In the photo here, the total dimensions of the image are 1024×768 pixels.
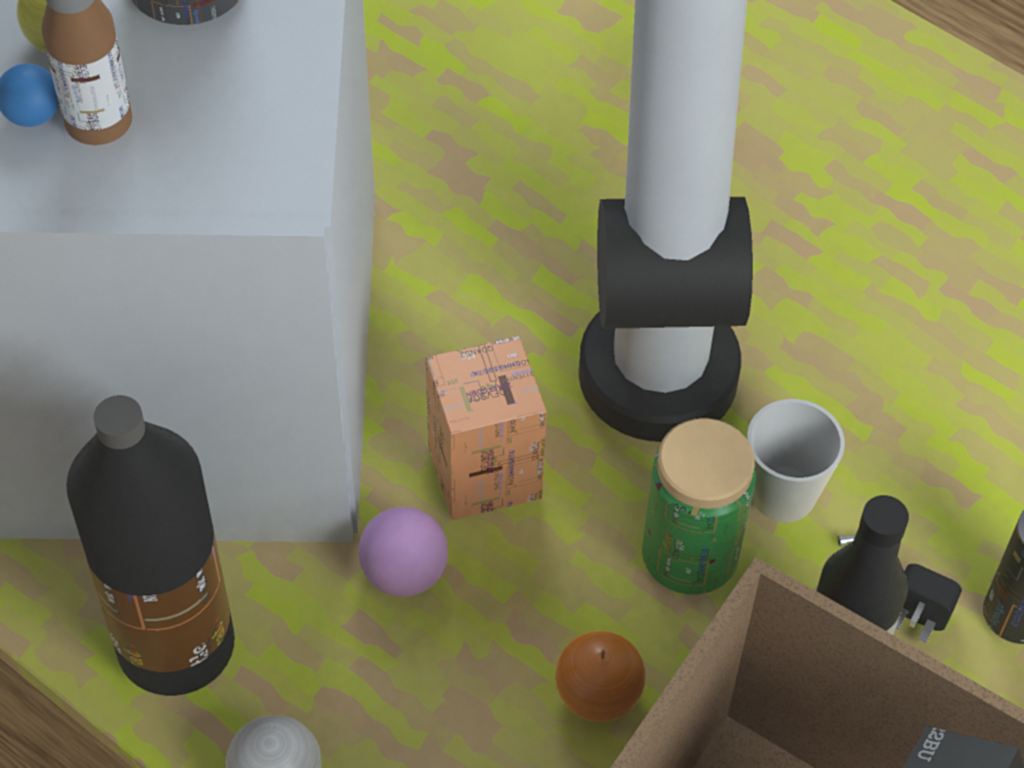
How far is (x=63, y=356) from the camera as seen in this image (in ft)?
4.706

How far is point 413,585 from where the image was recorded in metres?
1.579

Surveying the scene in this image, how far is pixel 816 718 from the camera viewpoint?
1485mm

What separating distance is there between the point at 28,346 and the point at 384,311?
40.3 cm

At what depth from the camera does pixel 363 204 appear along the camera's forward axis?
1665mm

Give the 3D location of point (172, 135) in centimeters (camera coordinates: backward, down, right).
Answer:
(-136.7, -15.8, -21.6)

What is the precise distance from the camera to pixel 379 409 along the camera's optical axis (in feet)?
5.611

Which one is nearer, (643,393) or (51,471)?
(51,471)

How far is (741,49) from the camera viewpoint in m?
1.472

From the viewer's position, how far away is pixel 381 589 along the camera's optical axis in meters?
1.589

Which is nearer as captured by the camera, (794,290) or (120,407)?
(120,407)

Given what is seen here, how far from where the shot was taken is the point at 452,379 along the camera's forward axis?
157.6 centimetres

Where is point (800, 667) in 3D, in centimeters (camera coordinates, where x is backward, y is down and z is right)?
(-144.5, 19.1, 19.4)

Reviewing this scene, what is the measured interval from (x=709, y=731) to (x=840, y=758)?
93mm

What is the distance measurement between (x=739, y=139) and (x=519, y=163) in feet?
0.636

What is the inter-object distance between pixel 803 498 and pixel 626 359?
175 millimetres

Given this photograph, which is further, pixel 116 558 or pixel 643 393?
pixel 643 393
